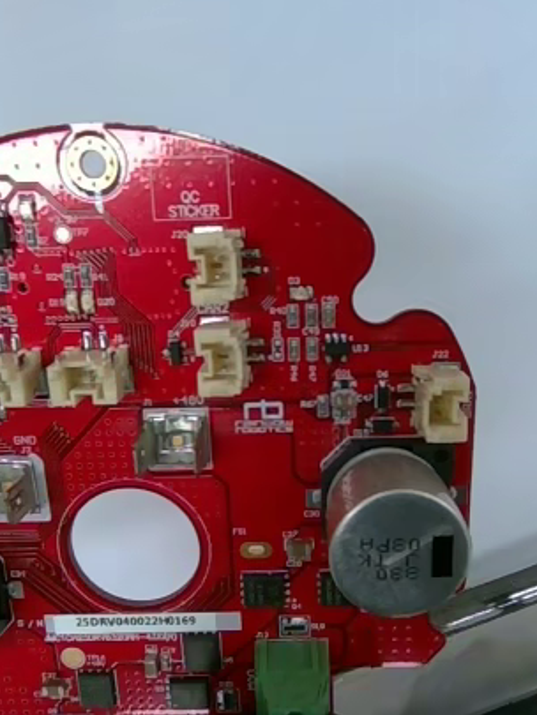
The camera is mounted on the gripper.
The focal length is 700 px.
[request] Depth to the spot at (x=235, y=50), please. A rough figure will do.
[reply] around 14 cm
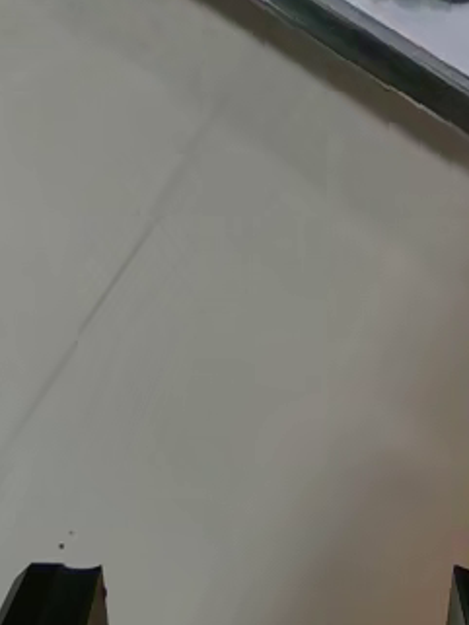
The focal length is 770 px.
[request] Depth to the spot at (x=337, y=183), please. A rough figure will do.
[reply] around 28 cm
